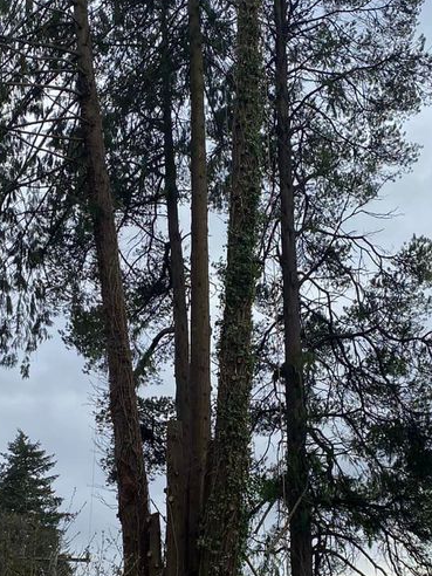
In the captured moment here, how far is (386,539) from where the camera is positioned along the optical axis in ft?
55.2

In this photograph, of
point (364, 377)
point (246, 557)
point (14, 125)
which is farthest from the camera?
point (364, 377)

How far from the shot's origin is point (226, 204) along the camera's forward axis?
17.6 meters

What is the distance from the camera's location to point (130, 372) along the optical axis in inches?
549

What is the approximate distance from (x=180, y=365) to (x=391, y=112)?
6.67 metres

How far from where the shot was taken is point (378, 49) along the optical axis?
19.3m

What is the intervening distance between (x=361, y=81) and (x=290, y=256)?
10.9 feet

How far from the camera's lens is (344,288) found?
61.3ft

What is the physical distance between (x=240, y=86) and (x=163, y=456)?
5402 mm

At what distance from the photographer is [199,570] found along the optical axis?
12.2 meters

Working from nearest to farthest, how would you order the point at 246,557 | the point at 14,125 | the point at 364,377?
1. the point at 246,557
2. the point at 14,125
3. the point at 364,377

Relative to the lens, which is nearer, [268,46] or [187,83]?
[187,83]

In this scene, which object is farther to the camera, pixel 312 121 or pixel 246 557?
pixel 312 121

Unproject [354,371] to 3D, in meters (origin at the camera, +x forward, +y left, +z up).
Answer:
(17.83, -2.34, -1.42)

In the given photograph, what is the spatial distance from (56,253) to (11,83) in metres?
2.54

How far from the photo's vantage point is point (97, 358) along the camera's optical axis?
656 inches

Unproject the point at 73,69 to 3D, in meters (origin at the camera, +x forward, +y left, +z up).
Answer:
(15.43, 2.00, 3.04)

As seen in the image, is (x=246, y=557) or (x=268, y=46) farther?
(x=268, y=46)

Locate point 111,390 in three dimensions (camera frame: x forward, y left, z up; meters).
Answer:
(14.05, 1.38, -1.37)

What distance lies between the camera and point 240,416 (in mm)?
12948

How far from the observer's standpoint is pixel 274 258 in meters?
19.2

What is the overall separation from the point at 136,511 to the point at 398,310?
6615mm

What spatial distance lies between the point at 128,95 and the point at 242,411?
5763 millimetres
